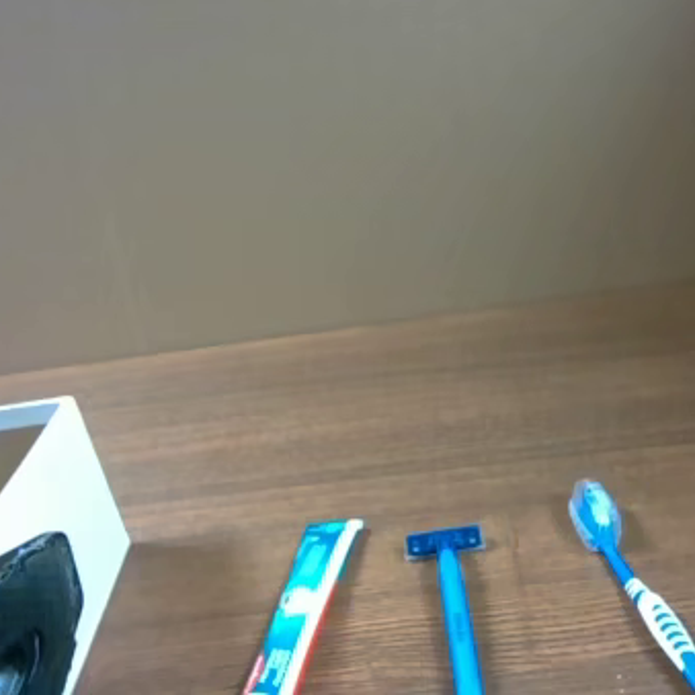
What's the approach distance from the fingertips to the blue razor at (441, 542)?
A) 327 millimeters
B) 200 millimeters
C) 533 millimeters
B

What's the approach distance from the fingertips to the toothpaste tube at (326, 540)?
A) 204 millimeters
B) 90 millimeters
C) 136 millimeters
A

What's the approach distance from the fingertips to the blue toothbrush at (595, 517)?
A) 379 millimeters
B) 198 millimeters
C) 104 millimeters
B

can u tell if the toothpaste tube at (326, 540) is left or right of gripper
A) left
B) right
A

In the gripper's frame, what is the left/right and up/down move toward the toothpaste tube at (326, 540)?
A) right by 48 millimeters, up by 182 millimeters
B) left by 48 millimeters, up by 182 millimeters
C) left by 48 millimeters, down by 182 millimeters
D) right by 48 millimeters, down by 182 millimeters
C

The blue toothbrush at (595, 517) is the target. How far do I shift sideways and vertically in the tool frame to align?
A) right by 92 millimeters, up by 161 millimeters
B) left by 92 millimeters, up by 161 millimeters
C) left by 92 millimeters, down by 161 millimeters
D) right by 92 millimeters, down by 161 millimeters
D

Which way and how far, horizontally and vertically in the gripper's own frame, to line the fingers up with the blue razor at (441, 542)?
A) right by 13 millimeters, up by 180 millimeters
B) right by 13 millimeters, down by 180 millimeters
B

